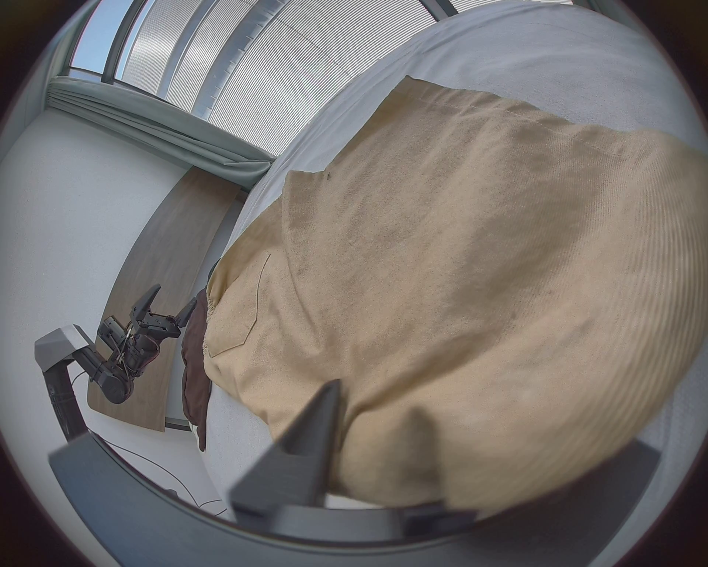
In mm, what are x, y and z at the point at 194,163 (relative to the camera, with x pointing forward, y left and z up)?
(838, 964, 738)

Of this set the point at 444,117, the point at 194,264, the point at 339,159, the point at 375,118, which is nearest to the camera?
the point at 444,117

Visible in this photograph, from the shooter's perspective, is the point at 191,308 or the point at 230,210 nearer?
the point at 191,308

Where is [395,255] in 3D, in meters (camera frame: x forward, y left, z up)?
(0.130, -0.030, 0.020)

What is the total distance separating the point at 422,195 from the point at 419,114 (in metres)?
0.101

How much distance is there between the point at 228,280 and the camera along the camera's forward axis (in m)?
0.284

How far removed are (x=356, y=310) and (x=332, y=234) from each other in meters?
0.059

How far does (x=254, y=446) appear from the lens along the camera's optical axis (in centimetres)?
13.7

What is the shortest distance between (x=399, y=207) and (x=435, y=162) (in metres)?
0.047

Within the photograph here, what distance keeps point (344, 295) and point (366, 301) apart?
0.79 inches

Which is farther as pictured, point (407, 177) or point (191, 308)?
point (191, 308)

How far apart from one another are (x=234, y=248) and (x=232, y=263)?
0.028m

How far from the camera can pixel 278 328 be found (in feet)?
0.560

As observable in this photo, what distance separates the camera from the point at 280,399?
0.132 metres

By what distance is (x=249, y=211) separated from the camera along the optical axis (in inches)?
28.05

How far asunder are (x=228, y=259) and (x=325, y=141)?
27.8cm

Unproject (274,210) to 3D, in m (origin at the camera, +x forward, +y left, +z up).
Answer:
(0.199, 0.087, 0.083)

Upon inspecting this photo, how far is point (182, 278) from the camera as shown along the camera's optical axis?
761mm

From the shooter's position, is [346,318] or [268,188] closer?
[346,318]

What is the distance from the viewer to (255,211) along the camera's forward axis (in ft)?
1.822

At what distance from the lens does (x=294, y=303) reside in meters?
0.135

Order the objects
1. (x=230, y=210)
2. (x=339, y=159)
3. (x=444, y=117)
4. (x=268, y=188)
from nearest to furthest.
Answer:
(x=444, y=117) → (x=339, y=159) → (x=268, y=188) → (x=230, y=210)

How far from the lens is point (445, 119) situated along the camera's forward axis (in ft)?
0.417
